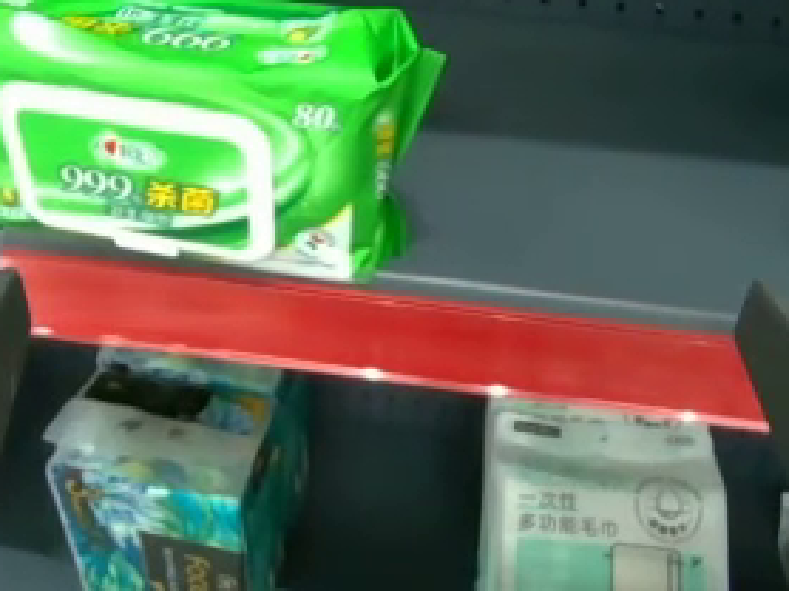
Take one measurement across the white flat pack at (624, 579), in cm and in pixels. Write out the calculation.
True size ≈ 18.1 cm
Edges: (478, 579), (727, 579)
Size in the image = 727 - 478 = 249 px
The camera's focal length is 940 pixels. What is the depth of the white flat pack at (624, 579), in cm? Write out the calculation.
Distance from the camera = focal length · true size / size in the image = 940 · 18.1 / 249 = 68.3 cm
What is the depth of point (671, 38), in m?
0.578
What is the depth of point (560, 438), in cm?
75.6
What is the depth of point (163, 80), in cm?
34.7
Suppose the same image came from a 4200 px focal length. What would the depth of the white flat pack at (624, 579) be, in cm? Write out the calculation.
Distance from the camera = focal length · true size / size in the image = 4200 · 18.1 / 249 = 305.3 cm
